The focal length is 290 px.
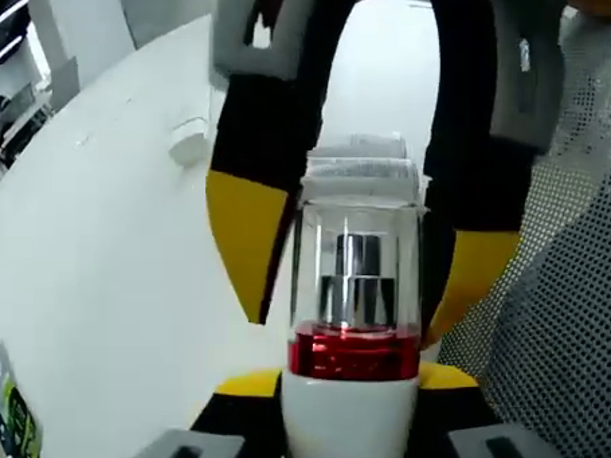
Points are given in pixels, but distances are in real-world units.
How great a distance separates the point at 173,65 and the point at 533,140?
695 millimetres

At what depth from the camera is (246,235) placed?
7.0cm

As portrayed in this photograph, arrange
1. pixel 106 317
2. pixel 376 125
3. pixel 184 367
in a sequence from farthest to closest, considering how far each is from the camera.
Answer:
pixel 376 125 → pixel 106 317 → pixel 184 367

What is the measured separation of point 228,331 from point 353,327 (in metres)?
0.116

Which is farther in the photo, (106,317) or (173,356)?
(106,317)

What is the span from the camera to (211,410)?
0.228 ft

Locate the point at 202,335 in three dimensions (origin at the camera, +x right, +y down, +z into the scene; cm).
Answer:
(-6.6, 6.5, 16.0)

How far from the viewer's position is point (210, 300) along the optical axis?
0.568 ft

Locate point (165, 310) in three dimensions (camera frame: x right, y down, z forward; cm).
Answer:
(-9.7, 5.5, 17.3)

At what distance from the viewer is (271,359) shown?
147 mm

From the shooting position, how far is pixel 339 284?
0.070 m

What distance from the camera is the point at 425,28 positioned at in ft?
1.597

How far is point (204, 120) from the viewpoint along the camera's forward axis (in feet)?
0.862

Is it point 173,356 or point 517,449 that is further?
point 173,356

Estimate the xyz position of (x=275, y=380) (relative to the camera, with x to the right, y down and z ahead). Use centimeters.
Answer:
(-1.2, 5.4, 9.1)

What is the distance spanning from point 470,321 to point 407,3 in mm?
1095

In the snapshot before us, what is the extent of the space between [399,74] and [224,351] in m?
0.369

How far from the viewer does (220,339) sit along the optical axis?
15.7 centimetres

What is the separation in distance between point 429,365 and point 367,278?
5.4 cm

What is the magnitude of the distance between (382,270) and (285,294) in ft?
0.354

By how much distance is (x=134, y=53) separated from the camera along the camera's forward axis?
0.855m

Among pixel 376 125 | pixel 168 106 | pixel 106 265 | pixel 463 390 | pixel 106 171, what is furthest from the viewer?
pixel 168 106

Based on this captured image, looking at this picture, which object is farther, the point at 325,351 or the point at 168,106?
the point at 168,106
